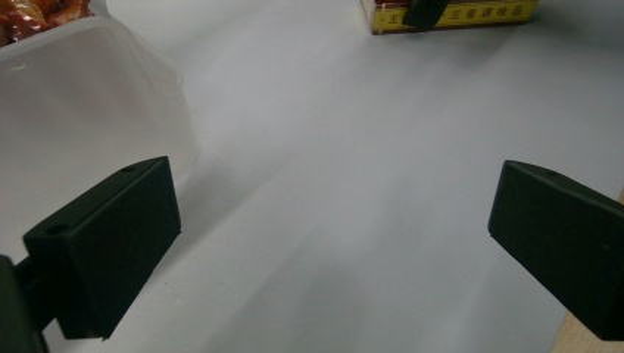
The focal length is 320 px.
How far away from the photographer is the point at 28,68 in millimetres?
90

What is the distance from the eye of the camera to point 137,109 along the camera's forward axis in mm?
126

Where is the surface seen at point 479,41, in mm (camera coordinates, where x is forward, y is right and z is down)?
(244, 128, -104)

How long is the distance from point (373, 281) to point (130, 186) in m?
0.105

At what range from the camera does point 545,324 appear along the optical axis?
126 millimetres

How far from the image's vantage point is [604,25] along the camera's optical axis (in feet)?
0.834

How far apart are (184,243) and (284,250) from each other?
4.8 cm

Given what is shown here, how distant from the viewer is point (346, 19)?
26.5cm

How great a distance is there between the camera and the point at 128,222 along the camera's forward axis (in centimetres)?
6.9

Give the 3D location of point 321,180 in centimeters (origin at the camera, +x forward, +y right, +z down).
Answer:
(17.1, 0.5, 0.2)

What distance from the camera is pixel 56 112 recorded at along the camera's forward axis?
4.06 inches

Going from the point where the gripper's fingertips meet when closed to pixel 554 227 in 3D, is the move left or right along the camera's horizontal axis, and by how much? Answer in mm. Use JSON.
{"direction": "right", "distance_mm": 44}

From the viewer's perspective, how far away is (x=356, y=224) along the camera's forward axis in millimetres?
155

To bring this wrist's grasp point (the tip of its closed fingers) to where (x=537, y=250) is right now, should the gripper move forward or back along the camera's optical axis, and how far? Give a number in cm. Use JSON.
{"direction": "back", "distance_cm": 3.6}

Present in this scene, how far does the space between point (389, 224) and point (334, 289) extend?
0.041m

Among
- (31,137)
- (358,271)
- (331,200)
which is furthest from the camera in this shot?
(331,200)

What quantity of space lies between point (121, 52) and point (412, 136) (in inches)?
5.85

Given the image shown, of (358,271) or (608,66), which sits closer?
(358,271)

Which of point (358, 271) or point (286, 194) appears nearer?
point (358, 271)

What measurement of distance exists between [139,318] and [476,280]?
0.473 ft

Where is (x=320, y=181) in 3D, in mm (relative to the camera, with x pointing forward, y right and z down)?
(170, 4, 3)

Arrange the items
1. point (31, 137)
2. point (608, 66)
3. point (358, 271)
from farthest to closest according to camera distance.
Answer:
1. point (608, 66)
2. point (358, 271)
3. point (31, 137)

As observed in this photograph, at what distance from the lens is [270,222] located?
157 mm

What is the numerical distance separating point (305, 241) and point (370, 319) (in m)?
0.044

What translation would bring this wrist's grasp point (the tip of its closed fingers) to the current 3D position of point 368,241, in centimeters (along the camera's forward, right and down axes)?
(3.8, 1.7, 2.9)

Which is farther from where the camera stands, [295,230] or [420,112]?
[420,112]

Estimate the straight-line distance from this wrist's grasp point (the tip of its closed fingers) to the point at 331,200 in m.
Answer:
0.053
